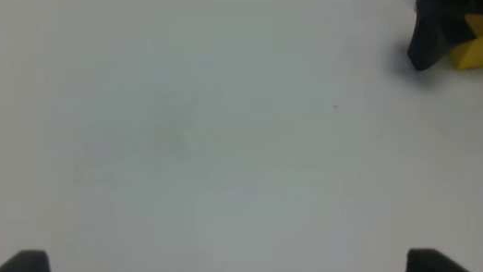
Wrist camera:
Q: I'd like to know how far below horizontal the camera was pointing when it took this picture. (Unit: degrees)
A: About 55 deg
